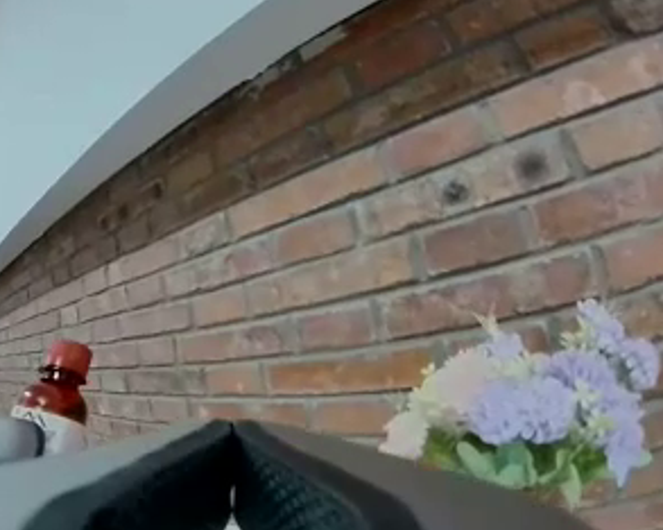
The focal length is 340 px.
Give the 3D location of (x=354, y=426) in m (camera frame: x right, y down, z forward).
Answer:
(0.036, 0.209, 0.433)

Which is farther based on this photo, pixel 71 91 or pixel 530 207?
pixel 71 91

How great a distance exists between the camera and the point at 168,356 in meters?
0.562

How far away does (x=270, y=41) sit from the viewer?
13.99 inches

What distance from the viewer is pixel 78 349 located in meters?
0.166

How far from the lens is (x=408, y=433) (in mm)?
315

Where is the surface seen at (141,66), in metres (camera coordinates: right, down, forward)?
(-0.233, -0.261, 0.354)

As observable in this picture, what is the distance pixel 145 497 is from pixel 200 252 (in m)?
0.498

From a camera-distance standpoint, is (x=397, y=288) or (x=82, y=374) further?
(x=397, y=288)

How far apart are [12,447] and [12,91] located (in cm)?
93.6

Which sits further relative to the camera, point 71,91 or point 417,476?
point 71,91

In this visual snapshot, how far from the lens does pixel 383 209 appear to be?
0.407 meters

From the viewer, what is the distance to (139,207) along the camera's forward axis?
0.575 m

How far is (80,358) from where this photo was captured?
165mm

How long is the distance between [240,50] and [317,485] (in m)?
0.422

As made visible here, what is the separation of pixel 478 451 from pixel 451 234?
0.218 m

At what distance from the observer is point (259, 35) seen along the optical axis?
1.102 feet

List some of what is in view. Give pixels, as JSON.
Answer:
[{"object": "brick wall", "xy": [598, 173]}]
